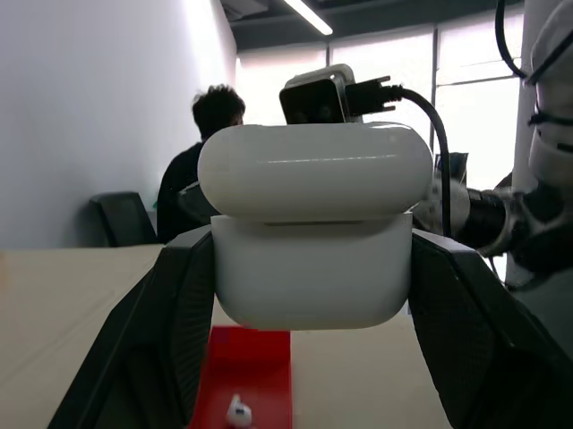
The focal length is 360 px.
> How far does the camera sit from the surface at (526,204)? Roughly is fine. Spell it out.
three hundred twenty-four millimetres
> How far away from the viewer does the surface at (303,180) sit? Roughly is fine. Spell it out.
seventy-five millimetres
> Of the surface at (567,29) and the surface at (250,251), is the latter farther from the camera?
no
> What's the z-distance of the surface at (294,114) from the camera? Roughly is fine. Spell it out.
two hundred thirty-three millimetres
> From the camera, how far is the surface at (137,287)? Roughly is fine. Spell it out.
sixty-nine millimetres
> Roughly how far is the surface at (303,180) from the surface at (567,29) in the actual scene? Roughly is fine. Spell it out.
two hundred ninety millimetres
